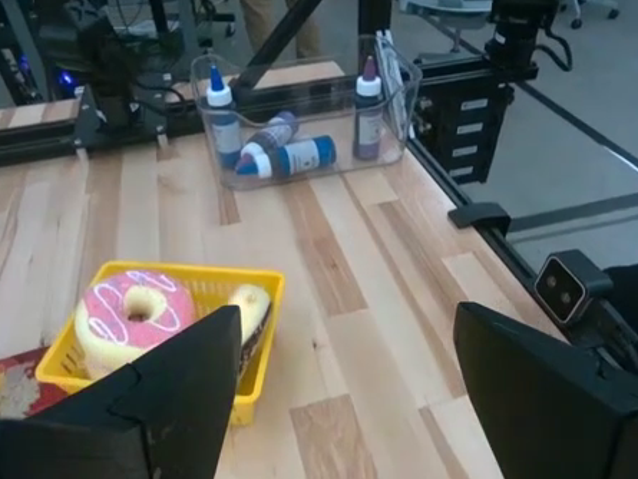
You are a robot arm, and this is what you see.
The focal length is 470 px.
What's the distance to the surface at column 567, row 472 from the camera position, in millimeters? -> 69 millimeters.
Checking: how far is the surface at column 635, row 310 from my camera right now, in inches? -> 19.0 inches.
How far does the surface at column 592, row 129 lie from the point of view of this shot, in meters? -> 2.358 meters.
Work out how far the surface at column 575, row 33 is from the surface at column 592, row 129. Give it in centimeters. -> 154.0 centimeters.
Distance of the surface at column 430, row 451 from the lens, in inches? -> 12.5 inches.
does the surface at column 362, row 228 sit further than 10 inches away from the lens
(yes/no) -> Yes.
